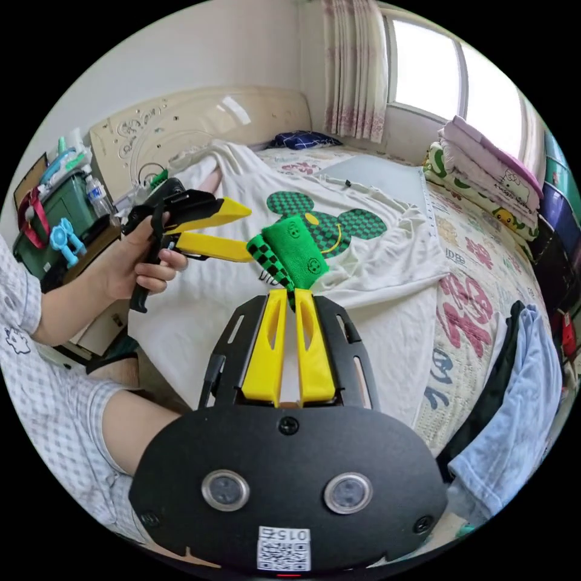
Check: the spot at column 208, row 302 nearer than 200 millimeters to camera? No.
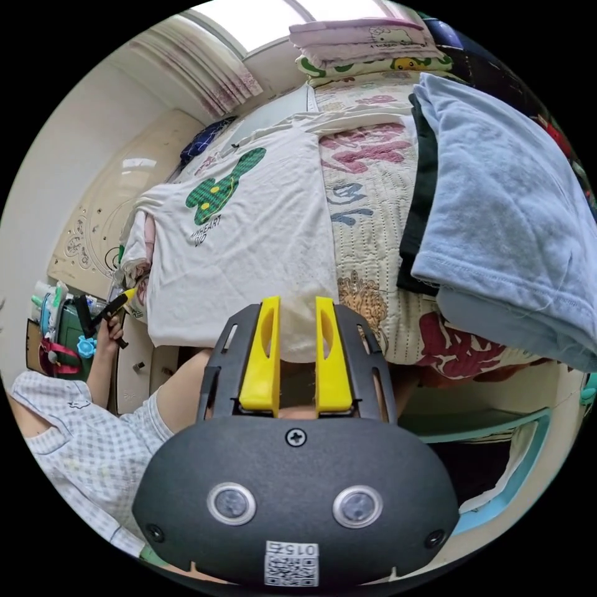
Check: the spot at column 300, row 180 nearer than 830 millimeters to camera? Yes.
